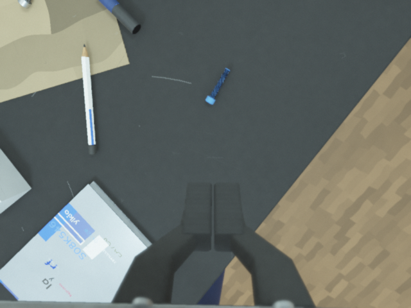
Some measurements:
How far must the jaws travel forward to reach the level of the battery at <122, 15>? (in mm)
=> 159 millimetres
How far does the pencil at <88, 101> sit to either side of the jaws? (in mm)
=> 116 millimetres left
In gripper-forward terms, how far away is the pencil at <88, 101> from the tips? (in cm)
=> 14.1 centimetres
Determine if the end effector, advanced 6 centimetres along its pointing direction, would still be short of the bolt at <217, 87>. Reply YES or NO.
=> YES
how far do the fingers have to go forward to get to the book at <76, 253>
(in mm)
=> 79 millimetres
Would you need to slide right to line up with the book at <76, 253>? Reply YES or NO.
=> NO
